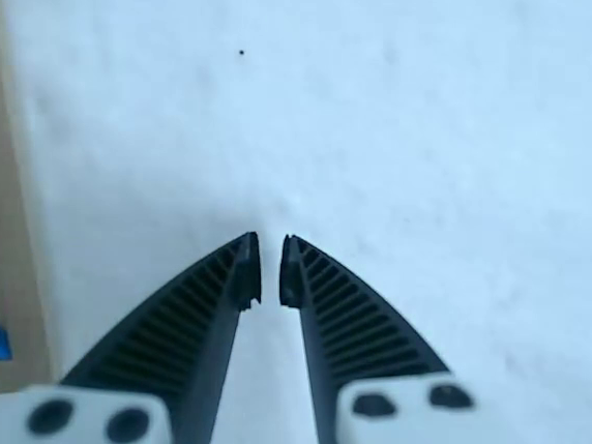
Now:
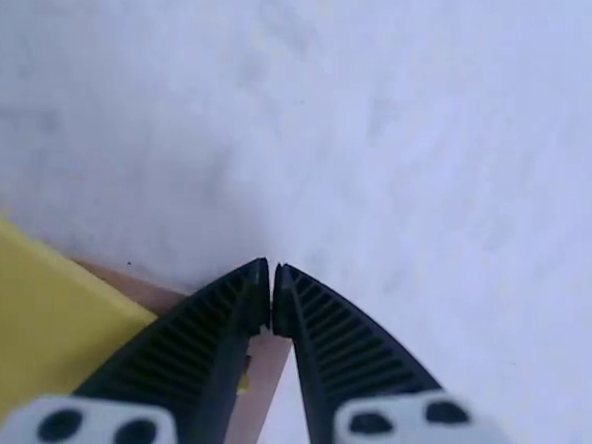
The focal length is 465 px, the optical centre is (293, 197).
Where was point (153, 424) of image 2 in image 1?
on the gripper
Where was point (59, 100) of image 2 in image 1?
out of view
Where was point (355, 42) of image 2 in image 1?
out of view
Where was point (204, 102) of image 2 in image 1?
out of view
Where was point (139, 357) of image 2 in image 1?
on the gripper
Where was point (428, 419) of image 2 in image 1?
on the gripper
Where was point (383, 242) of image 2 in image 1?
out of view
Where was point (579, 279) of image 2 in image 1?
out of view
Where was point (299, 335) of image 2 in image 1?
on the gripper
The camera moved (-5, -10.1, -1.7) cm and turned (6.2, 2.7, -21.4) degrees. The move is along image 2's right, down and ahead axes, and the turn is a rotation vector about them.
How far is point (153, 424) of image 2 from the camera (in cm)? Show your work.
Same point in image 1: it moves with the camera, so can't triangulate
Depth ~ 7.1 cm
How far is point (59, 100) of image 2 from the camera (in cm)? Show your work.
Same point in image 1: out of view, so can't triangulate
Depth ~ 12.1 cm
